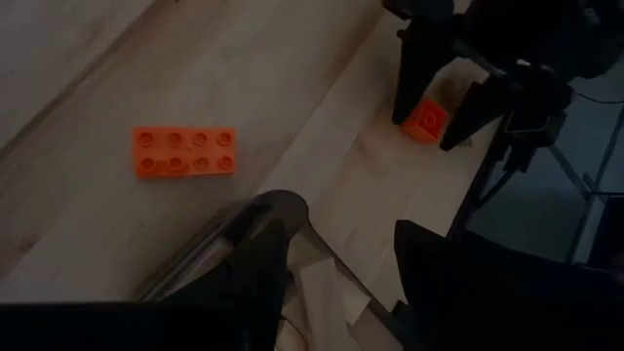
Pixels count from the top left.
[request] Need to know: does aligning with the orange brick at 176,151 require a leftward move of the jaws? Write 1 for yes and 0 for no.
[reply] 1
[request] how far till the fingertips are even with the orange brick at 176,151
[reply] 10.4 cm.
